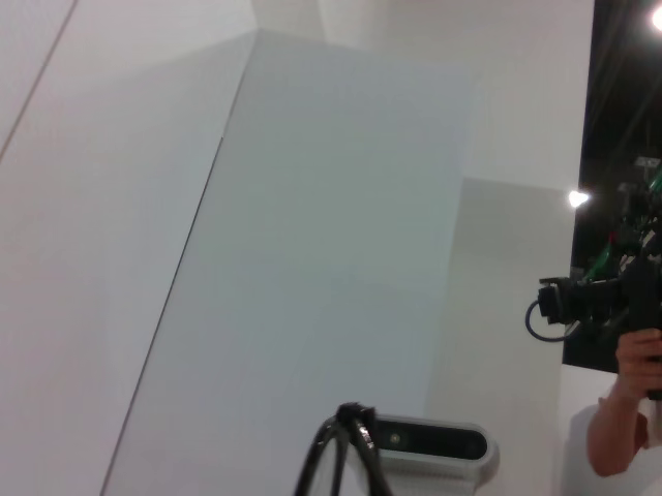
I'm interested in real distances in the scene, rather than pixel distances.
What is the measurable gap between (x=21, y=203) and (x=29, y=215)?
18 mm

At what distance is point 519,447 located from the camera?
1743mm

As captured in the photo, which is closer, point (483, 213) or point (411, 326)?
point (411, 326)

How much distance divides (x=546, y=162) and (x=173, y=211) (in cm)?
152.3

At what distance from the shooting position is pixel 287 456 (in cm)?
82.0

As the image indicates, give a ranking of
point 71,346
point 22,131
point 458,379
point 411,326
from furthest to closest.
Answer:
point 458,379 > point 411,326 > point 71,346 > point 22,131

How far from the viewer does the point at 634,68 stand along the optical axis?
3.969 metres

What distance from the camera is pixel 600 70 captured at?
4074mm

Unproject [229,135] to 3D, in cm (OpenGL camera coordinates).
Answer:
(-15.5, 18.8, -102.9)

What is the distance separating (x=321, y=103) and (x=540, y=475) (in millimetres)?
1226

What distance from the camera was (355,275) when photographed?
36.83 inches

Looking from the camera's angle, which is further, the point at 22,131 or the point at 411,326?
the point at 411,326

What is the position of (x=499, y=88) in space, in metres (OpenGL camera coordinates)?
(0.596, 0.555, -2.160)

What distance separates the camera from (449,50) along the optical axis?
2.217 m

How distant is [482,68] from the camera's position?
2.189 metres

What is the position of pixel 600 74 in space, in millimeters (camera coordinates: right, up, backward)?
(1777, 1135, -4094)

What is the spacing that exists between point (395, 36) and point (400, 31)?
29 mm

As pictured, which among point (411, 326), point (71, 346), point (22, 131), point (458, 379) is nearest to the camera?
point (22, 131)

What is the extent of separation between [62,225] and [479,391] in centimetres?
141.6

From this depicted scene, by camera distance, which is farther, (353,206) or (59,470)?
(353,206)

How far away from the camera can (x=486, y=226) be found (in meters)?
2.016

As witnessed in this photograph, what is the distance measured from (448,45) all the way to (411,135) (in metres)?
1.321

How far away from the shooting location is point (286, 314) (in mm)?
906
